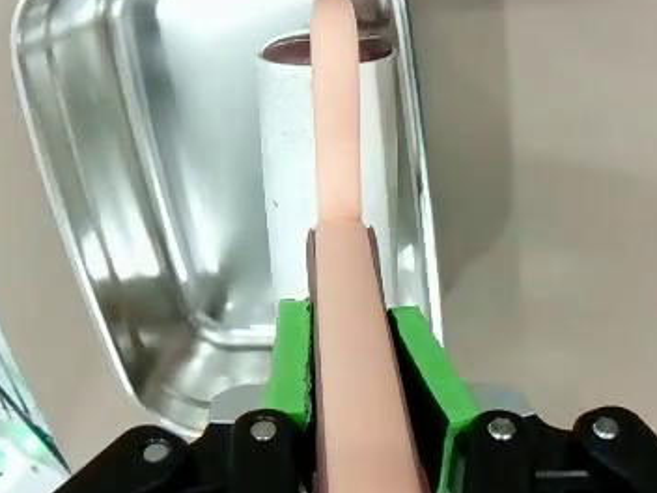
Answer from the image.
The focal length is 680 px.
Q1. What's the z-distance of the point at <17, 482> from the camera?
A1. I'd estimate 60.4 centimetres.

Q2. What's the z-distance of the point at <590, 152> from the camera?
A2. I'd estimate 23.2 centimetres.

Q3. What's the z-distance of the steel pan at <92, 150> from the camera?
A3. I'd estimate 23.8 centimetres.

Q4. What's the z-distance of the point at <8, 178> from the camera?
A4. I'd estimate 29.1 centimetres.

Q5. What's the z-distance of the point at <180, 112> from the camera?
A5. I'd estimate 25.7 centimetres.

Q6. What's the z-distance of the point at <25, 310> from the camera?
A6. I'd estimate 33.0 centimetres.

